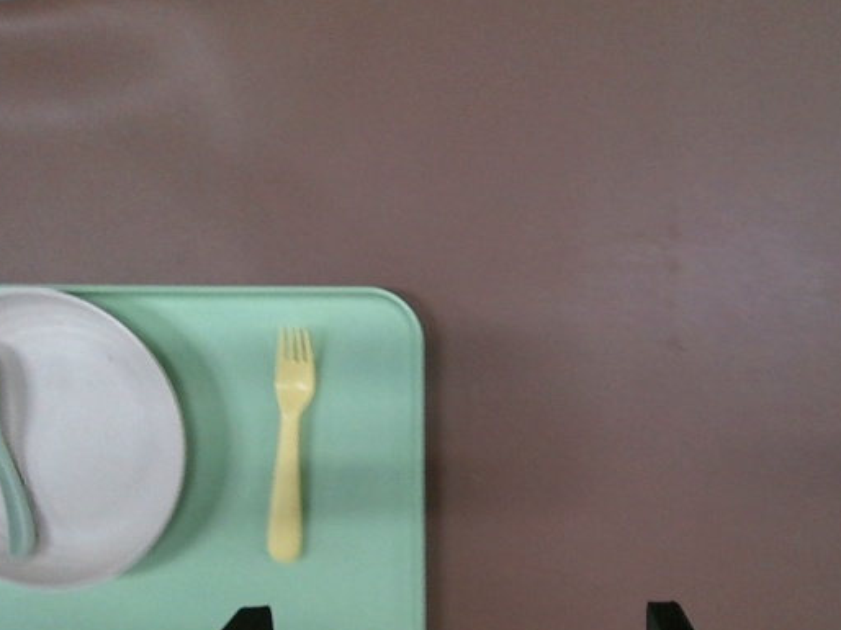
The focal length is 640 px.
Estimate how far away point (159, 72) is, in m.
0.405
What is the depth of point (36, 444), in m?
0.426
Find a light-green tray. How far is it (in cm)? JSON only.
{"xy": [347, 604], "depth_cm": 42.8}
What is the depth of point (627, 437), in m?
0.409
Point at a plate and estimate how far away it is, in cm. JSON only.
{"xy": [90, 416], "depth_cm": 42.4}
